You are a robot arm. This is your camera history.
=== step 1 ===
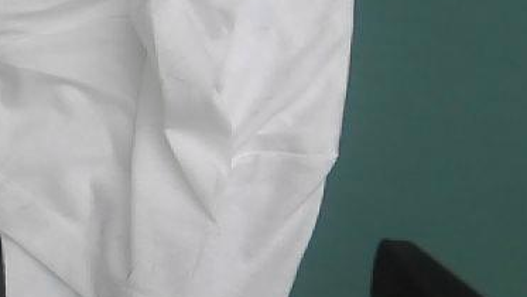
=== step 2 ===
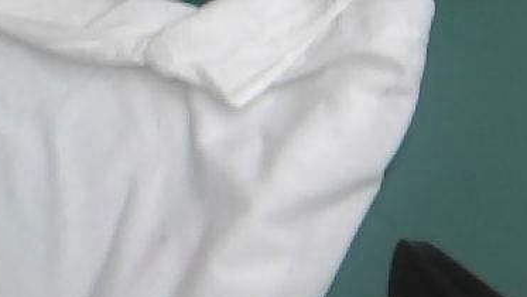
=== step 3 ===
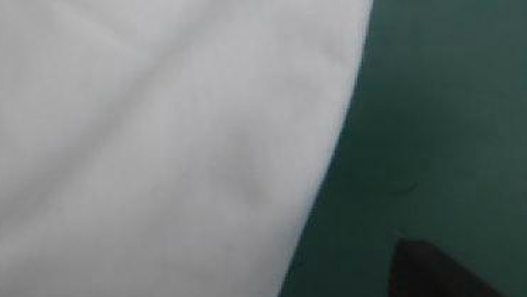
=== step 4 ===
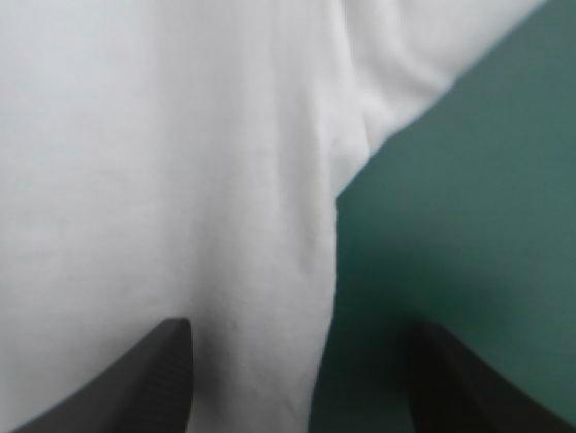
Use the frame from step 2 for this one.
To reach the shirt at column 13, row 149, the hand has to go left.
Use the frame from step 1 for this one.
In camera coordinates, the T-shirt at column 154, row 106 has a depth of 0.356 m.
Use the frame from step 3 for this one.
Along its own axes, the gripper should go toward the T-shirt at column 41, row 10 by 0.034 m left and 0.036 m up.
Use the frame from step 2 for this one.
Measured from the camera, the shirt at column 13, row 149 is 0.432 m away.
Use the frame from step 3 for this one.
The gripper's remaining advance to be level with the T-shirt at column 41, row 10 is 0.057 m.
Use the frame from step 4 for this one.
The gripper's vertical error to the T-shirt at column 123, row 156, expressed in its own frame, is 0.047 m up.
